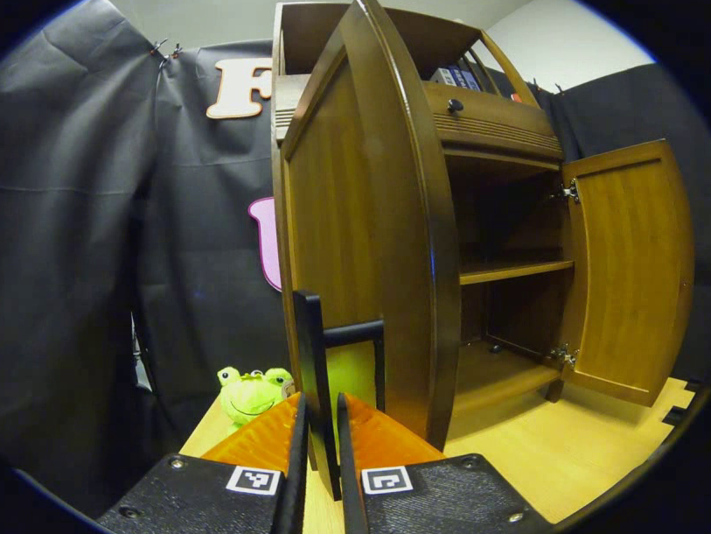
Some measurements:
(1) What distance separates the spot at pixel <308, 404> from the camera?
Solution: Around 12 cm.
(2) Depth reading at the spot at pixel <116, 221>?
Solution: The camera is 40 cm from the spot at pixel <116, 221>.
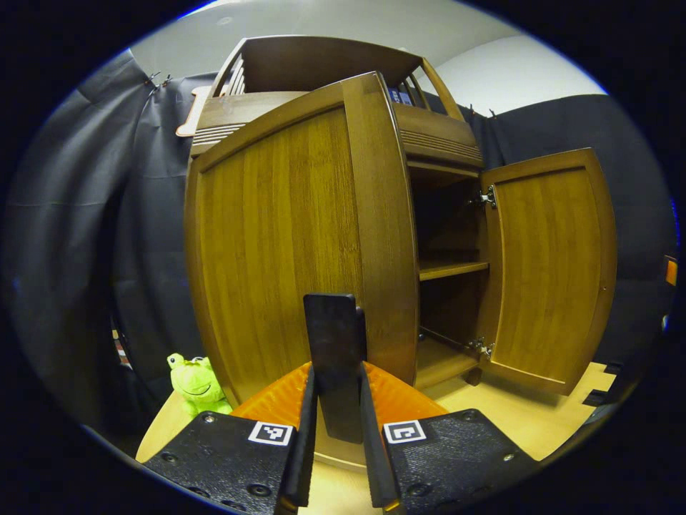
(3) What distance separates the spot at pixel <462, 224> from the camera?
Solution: Around 48 cm.
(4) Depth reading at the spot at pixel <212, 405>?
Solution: The camera is 32 cm from the spot at pixel <212, 405>.
